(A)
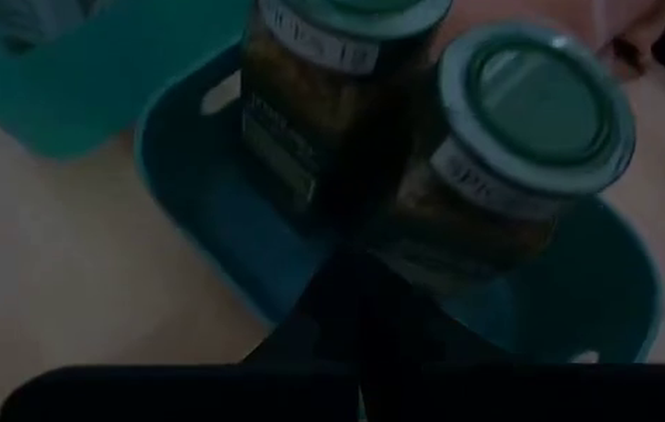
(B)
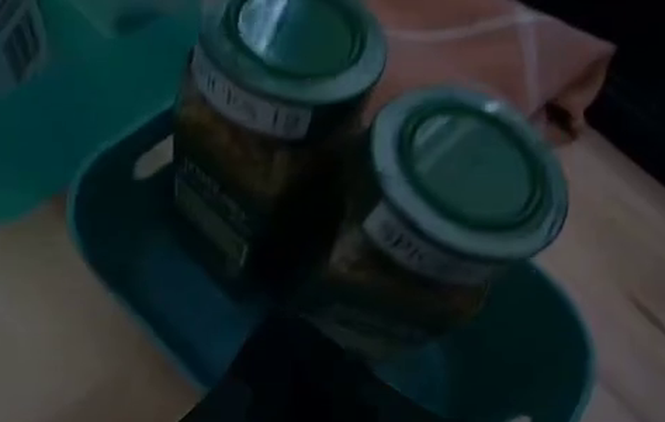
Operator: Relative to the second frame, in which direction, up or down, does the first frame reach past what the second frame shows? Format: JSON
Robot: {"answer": "down"}
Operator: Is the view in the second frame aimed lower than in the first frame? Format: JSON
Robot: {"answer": "no"}
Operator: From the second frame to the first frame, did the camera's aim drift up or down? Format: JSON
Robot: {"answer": "down"}
